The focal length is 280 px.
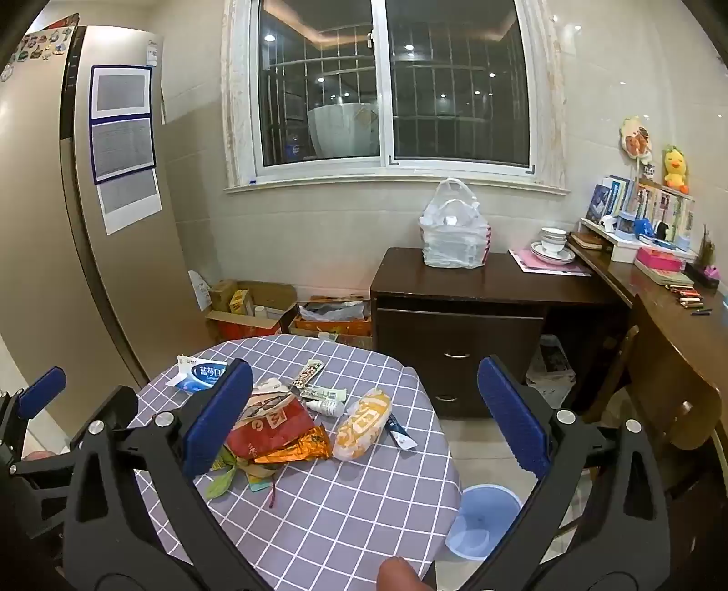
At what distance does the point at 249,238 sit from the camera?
140.9 cm

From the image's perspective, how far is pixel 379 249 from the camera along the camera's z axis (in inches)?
49.95

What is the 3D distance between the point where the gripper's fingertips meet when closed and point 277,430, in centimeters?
27.1

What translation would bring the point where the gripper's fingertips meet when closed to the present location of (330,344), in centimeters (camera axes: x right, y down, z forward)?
(-7.0, 9.1, 41.7)

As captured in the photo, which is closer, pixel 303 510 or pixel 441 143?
pixel 303 510

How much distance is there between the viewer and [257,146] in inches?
51.31

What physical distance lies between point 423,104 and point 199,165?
1.22 meters

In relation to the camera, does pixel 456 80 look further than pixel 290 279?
No

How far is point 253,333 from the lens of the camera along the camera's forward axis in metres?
1.31

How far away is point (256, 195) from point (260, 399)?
119.3 centimetres

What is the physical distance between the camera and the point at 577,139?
826 mm

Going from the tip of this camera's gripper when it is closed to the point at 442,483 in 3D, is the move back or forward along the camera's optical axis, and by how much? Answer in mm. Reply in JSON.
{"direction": "forward", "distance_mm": 147}

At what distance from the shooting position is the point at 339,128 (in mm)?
1217

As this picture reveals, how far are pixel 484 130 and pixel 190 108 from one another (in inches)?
60.77

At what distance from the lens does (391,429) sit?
35.5 cm

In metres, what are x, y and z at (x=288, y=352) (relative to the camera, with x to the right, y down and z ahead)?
(-0.152, 0.141, 0.526)

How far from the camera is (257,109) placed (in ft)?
3.99

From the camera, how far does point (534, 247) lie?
102.7cm

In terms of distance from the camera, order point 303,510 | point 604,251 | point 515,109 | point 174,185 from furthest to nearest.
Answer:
point 174,185 > point 515,109 > point 604,251 > point 303,510

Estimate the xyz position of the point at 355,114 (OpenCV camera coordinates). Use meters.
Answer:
(-0.047, -0.787, 1.168)

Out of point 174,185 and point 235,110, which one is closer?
point 235,110

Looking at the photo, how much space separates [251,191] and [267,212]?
14.2 cm

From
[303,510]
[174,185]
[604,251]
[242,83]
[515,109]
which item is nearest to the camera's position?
[303,510]

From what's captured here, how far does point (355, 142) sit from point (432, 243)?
2.129 ft

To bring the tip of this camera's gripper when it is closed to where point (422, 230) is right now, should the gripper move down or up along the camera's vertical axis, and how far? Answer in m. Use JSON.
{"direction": "up", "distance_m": 0.225}

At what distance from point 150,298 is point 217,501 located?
3.122ft

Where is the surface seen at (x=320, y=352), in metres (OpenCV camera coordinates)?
(-0.088, 0.138, 0.527)
